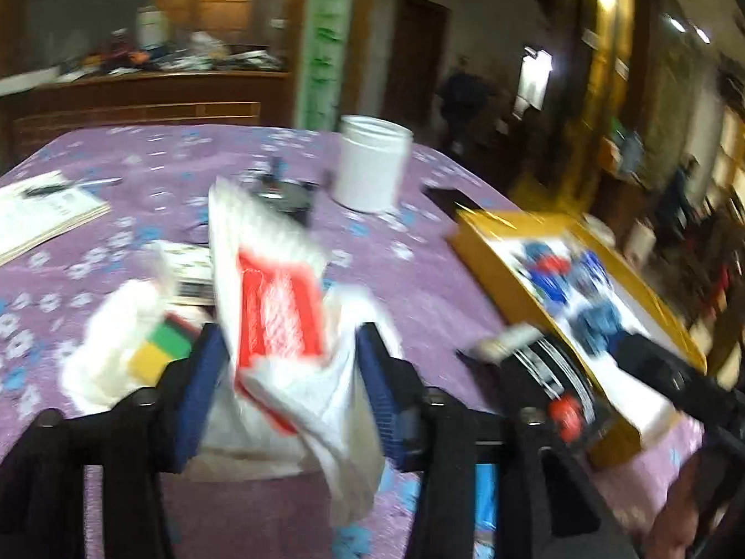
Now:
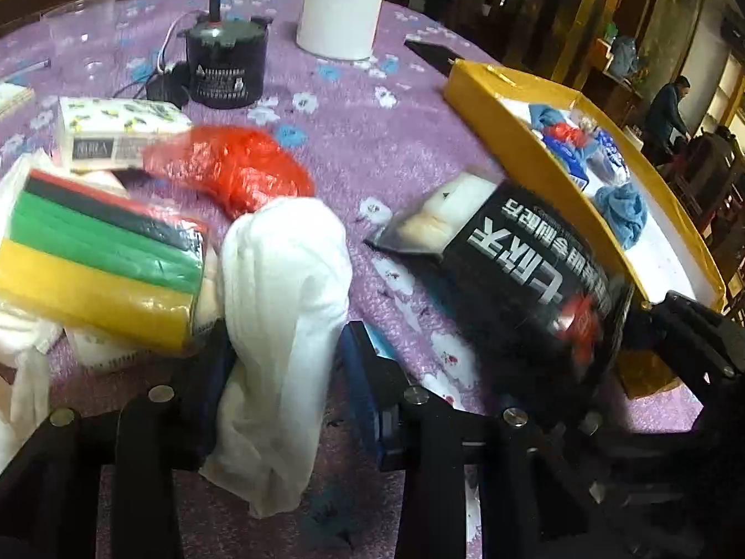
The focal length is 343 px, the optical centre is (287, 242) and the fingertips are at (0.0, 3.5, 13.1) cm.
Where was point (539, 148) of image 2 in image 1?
[521, 286]
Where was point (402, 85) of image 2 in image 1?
[416, 237]
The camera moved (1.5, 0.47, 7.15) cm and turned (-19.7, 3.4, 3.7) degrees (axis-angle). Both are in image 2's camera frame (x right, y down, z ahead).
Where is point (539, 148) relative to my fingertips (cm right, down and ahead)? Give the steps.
In image 1: (521, 286)
Lens distortion: too large to triangulate
Depth ≈ 17.6 cm
Right of the camera ≈ 16.8 cm
Down from the camera ≈ -6.3 cm
Offset = (right, down, depth) − fingertips = (16.8, -6.3, 17.6) − (0.0, 3.5, 13.1) = (16.8, -9.8, 4.5) cm
Is that point where the fingertips would close? no
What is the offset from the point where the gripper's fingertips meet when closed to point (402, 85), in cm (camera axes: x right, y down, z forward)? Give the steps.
In image 1: (416, 237)
Lens distortion: too large to triangulate
Depth ≈ 28.0 cm
Right of the camera ≈ 10.6 cm
Down from the camera ≈ -14.5 cm
Offset = (right, down, depth) − fingertips = (10.6, -14.5, 28.0) − (0.0, 3.5, 13.1) = (10.6, -18.0, 14.9) cm
Is that point where the fingertips would close? no
